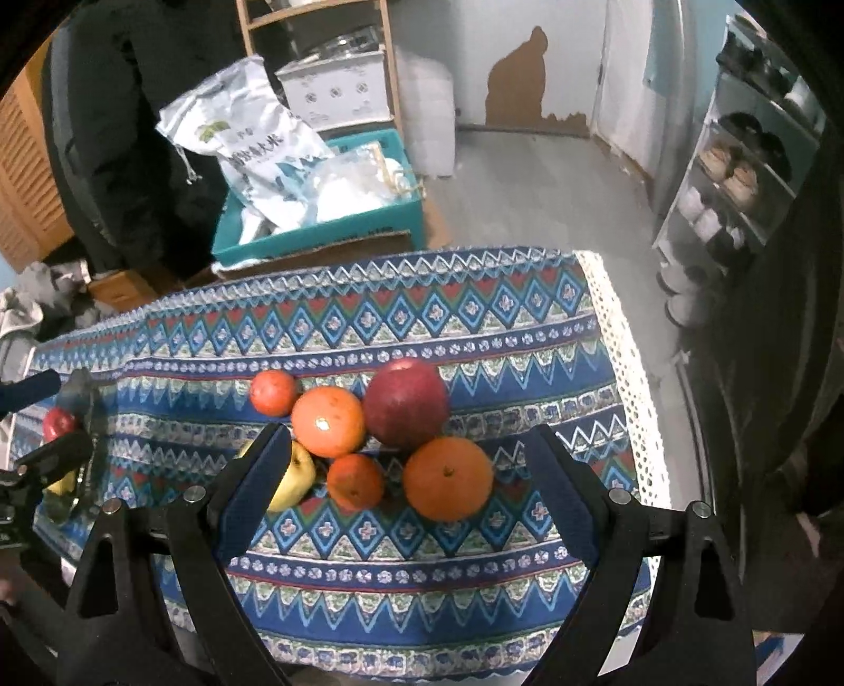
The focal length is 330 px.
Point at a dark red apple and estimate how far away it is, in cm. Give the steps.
Location: (405, 401)
Endpoints: (366, 424), (444, 383)
Size in pixels = √((444 - 366)² + (424 - 383)²) = 88 px
Physical size ≈ 6.7 cm
Distance = focal length × physical size / size in pixels = 330 × 6.7 / 88 = 25.1 cm
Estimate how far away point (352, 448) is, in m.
0.246
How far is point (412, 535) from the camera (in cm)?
23.2
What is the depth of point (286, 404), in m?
0.276
